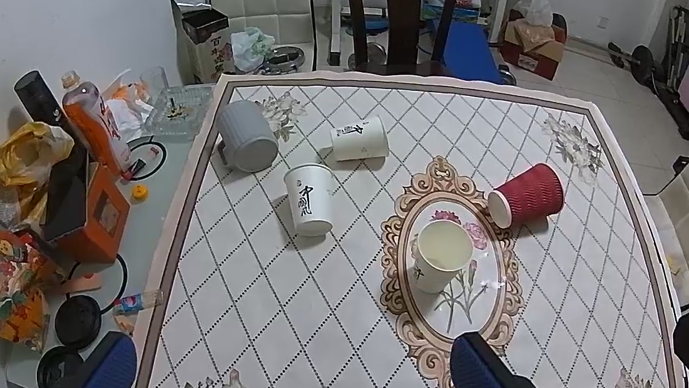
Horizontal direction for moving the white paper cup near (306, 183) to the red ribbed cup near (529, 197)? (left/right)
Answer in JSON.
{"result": "right"}
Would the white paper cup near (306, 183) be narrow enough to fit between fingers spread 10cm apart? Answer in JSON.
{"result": true}
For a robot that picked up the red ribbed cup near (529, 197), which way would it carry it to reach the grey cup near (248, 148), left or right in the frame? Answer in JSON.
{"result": "left"}
